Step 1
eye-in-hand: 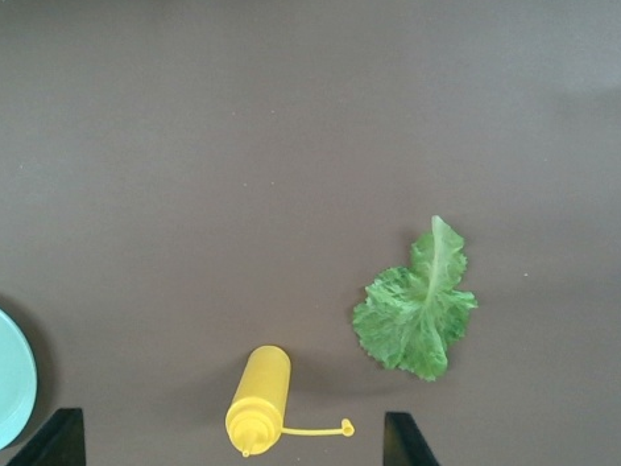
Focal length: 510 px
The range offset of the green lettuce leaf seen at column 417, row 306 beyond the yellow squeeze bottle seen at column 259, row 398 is 107 millimeters.
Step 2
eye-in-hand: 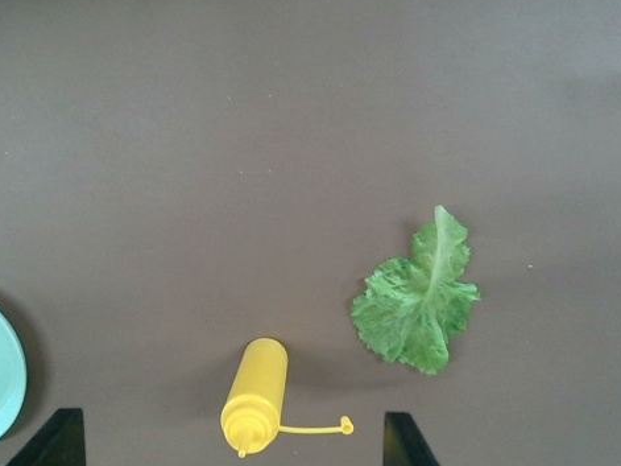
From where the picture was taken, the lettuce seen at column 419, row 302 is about 514 millimeters away.
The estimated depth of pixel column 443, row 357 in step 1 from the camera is 532 millimeters.
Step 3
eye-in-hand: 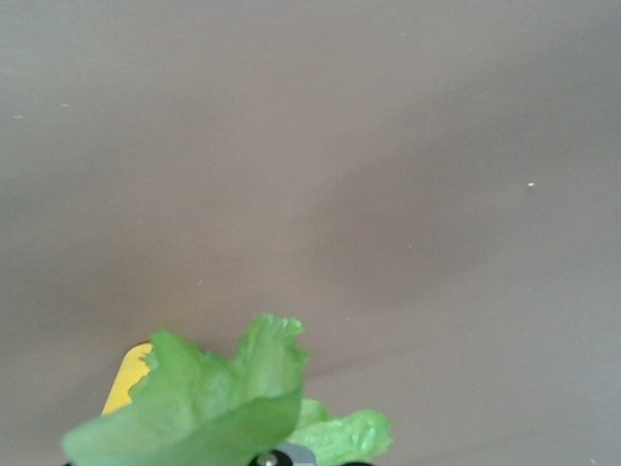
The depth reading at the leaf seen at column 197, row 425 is 133 millimeters.
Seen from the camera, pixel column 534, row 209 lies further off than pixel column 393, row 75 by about 45 millimeters.
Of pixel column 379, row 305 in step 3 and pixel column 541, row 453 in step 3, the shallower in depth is pixel column 379, row 305 in step 3.
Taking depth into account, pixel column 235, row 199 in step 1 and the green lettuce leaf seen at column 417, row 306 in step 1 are 217 millimeters apart.
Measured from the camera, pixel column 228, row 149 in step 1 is 527 millimeters away.
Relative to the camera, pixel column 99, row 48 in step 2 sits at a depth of 490 millimeters.
